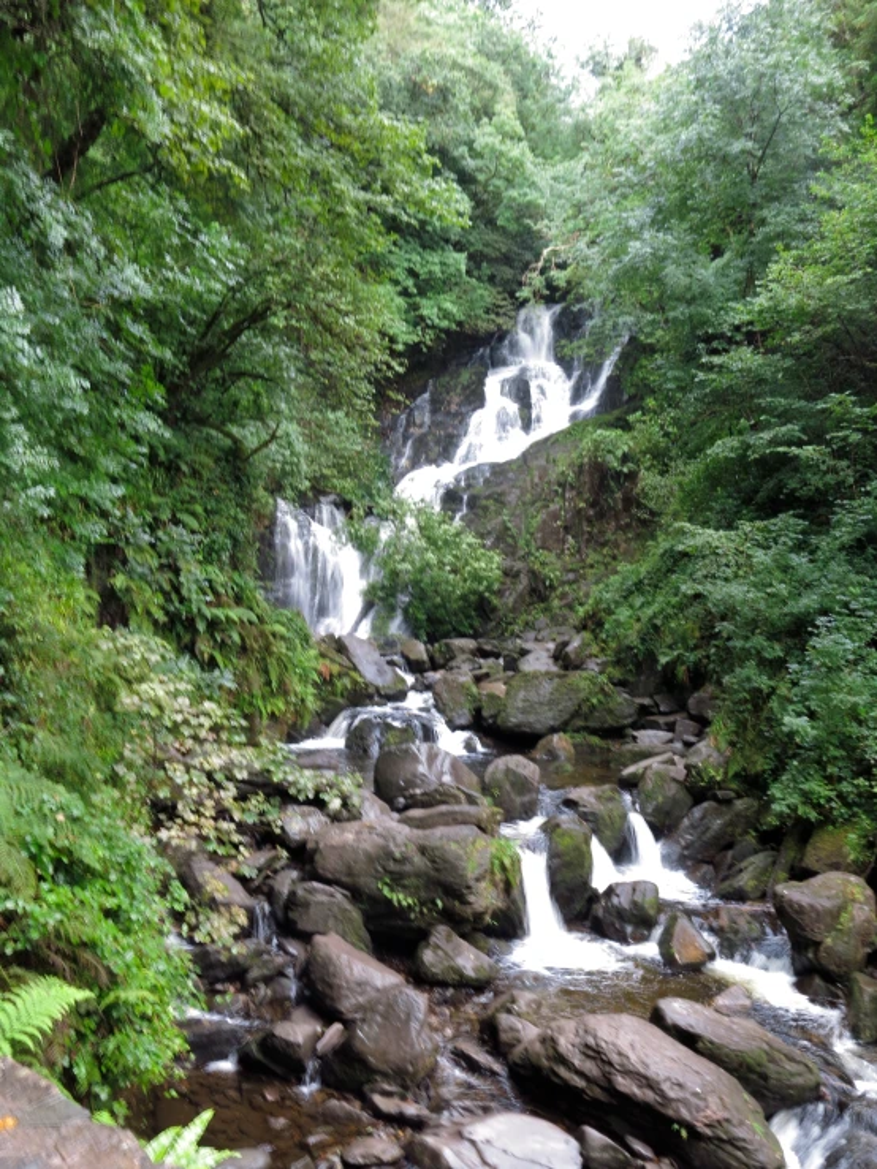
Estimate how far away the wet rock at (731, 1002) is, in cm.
596.9
